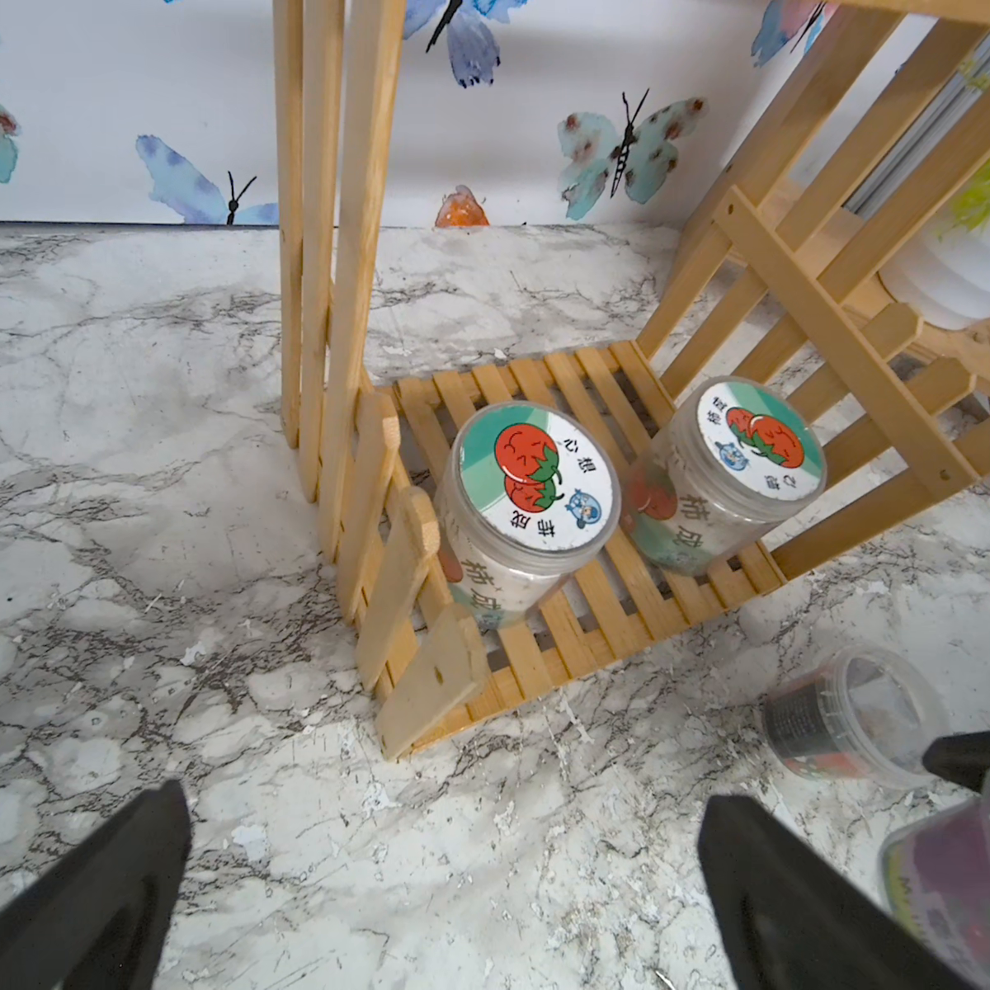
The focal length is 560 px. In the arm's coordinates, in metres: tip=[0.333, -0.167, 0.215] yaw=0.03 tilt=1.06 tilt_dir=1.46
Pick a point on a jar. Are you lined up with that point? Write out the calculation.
Jar: at (530, 492)
Going straight down, the gripper lands at: (341, 860)
Error right in the picture ≈ 0.064 m
Error up in the picture ≈ 0.130 m
Picture right, in the arm's axes = (cos(yaw), sin(yaw)) = (cos(0.03), sin(0.03)) = (1.000, 0.030)
Picture up, in the arm's axes = (-sin(yaw), cos(yaw)) = (-0.030, 1.000)
Move = error right * picture right + error up * picture up = 0.064 * (1.000, 0.030) + 0.130 * (-0.030, 1.000) = (0.060, 0.132) m
New position = tip + move = (0.333, -0.167) + (0.060, 0.132) = (0.393, -0.035) m
Length of the move = sqrt(0.060^2 + 0.132^2) = 0.145 m
Lined up (within 0.02 m)? 0.145 >= 0.02, so no
